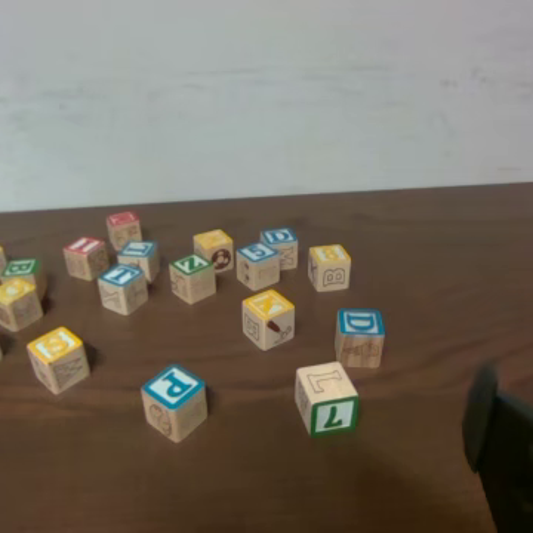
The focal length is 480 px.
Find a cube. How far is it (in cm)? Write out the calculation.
Pixel: (324, 393)
Opposite edges: (320, 364), (332, 433)
Size in pixels = √((332 − 320)² + (433 − 364)²) = 70 px
Physical size ≈ 4.2 cm
Distance = focal length × physical size / size in pixels = 480 × 4.2 / 70 = 28.8 cm
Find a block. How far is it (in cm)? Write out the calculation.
Pixel: (173, 391)
Opposite edges: (150, 424), (199, 379)
Size in pixels = √((199 − 150)² + (424 − 379)²) = 67 px
Physical size ≈ 4.4 cm
Distance = focal length × physical size / size in pixels = 480 × 4.4 / 67 = 31.5 cm
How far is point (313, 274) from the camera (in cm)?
43.8
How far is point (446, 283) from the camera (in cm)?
43.9
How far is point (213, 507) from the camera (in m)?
0.263
